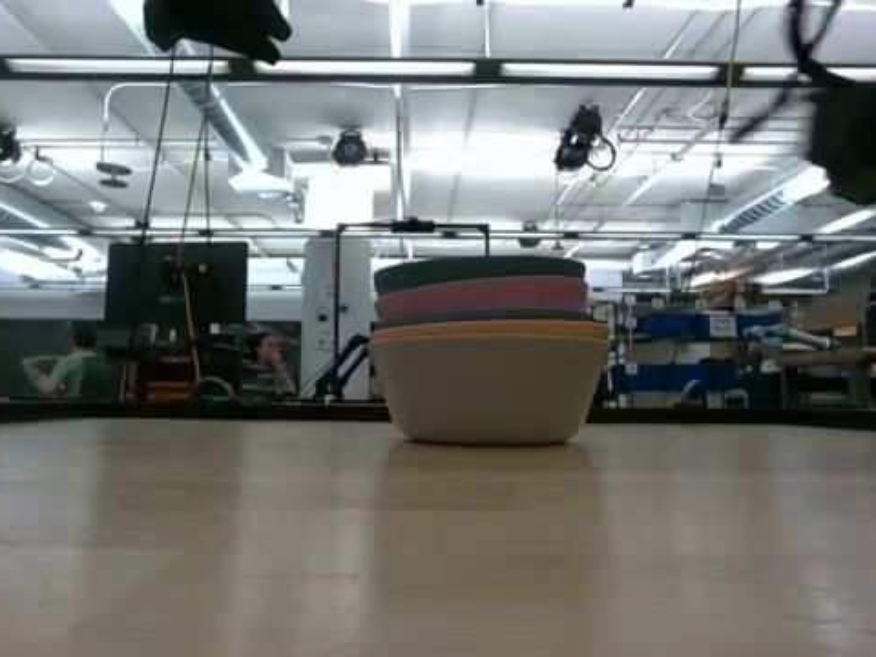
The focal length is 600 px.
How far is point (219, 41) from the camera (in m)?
0.45
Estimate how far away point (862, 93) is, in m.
0.27
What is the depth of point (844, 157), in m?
0.29
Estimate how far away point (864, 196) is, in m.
0.31
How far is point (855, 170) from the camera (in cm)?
28.8
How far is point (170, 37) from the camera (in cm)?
46.7
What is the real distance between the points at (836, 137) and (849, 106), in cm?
1.4
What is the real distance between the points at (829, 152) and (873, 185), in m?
0.04
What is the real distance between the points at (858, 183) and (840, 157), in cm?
2.2
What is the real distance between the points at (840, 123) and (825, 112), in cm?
1.0
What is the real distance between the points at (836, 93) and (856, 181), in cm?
4.5
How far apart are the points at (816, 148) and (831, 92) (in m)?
0.03
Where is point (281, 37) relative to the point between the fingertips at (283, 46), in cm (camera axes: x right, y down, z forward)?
0.4, 0.5, -2.5
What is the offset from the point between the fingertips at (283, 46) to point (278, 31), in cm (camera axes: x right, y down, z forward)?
0.2, 0.3, -2.7
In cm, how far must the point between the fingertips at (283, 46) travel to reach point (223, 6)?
5.6
